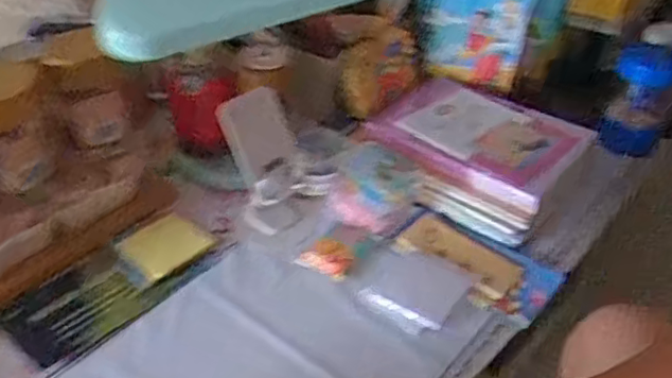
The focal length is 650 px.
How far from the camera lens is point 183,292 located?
647 mm

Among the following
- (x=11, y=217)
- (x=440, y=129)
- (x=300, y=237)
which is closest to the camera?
(x=11, y=217)

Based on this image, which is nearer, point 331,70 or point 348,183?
point 348,183

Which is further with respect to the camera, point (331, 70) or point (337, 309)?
point (331, 70)

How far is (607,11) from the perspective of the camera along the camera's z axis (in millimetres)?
1002

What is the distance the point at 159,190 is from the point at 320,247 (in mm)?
209

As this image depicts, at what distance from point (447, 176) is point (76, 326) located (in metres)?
0.425

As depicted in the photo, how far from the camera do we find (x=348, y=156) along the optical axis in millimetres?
775

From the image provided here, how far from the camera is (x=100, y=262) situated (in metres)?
0.679

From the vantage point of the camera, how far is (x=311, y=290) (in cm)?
66.5

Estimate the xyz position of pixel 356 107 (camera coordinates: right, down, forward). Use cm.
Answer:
(2.8, -10.8, 87.5)

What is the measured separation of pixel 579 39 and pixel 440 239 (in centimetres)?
49.2

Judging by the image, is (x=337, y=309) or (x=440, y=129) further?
(x=440, y=129)

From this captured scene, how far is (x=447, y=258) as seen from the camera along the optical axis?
697mm

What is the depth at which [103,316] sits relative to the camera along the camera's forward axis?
0.653 meters

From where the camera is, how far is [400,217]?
73.7 centimetres

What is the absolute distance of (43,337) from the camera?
0.631 m

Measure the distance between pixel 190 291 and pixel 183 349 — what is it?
0.066 m

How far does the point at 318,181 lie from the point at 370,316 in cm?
18.6

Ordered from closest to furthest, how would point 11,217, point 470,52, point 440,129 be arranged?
point 11,217
point 440,129
point 470,52

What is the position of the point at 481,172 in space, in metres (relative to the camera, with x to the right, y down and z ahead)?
(0.166, -0.019, 0.745)

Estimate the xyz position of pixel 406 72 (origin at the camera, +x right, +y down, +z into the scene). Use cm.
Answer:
(9.8, -16.1, 90.6)

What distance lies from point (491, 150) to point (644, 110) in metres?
0.226
